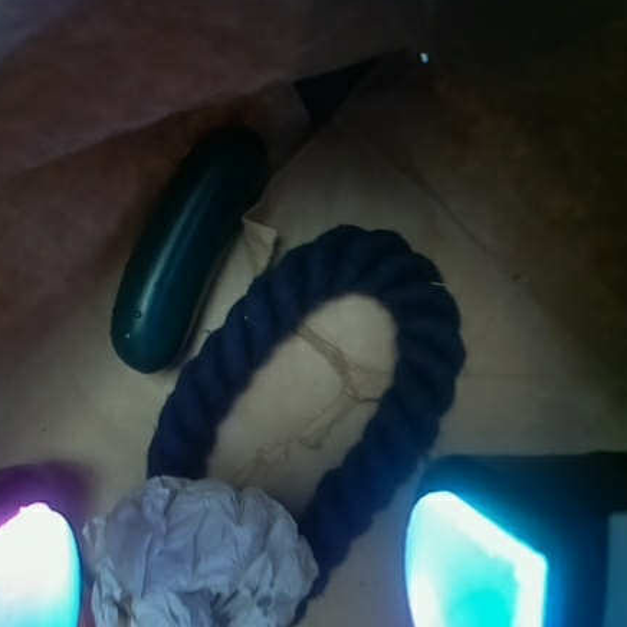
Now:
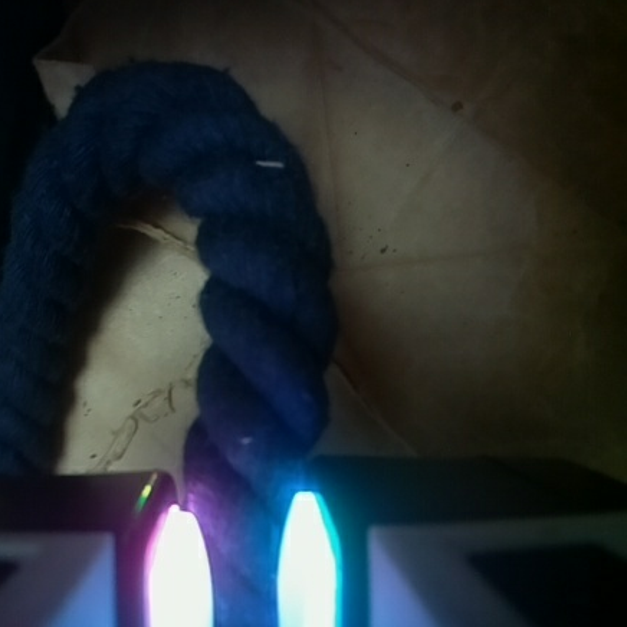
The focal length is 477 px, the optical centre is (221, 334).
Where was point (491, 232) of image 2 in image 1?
[530, 364]
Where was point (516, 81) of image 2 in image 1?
[557, 265]
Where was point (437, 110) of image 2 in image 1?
[502, 275]
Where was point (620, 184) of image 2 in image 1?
[616, 345]
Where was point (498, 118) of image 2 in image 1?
[542, 288]
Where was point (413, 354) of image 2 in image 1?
[471, 441]
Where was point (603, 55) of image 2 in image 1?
[616, 258]
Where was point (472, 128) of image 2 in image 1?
[524, 292]
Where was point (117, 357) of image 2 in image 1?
[251, 412]
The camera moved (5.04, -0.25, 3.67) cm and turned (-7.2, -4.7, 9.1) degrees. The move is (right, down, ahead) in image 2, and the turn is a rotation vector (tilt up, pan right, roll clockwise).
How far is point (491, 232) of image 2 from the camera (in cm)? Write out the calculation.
Match in image 1: (530, 364)
Lens distortion: too large to triangulate
Estimated depth ≈ 10.2 cm
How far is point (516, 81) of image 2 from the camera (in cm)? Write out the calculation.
Match in image 1: (557, 265)
Lens distortion: too large to triangulate
Estimated depth ≈ 10.0 cm
